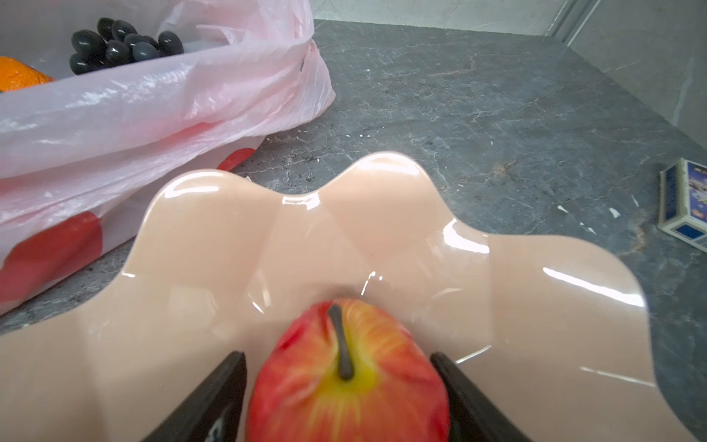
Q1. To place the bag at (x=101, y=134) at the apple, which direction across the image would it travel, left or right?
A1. right

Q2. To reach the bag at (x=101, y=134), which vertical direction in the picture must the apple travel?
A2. up

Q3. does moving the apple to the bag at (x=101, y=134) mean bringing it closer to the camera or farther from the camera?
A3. farther

